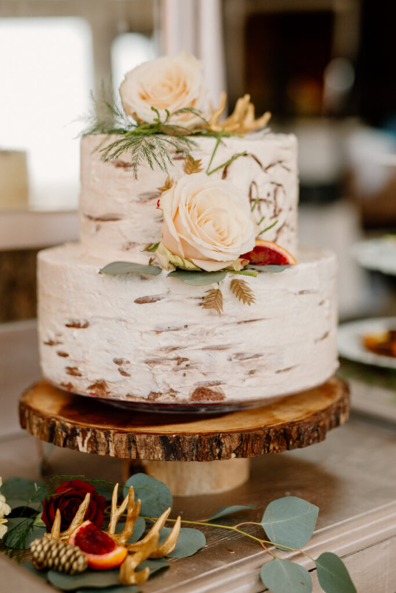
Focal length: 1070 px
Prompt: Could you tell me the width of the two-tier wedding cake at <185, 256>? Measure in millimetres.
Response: ~251 millimetres

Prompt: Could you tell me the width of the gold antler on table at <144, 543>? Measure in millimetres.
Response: ~51 millimetres

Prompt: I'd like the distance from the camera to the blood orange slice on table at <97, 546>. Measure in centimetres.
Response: ~83.1 centimetres

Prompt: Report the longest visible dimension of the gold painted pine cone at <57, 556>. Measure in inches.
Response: ~1.8 inches

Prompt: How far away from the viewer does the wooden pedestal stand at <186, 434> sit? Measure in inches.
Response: ~35.5 inches

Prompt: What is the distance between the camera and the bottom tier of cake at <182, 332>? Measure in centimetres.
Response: ~90.5 centimetres

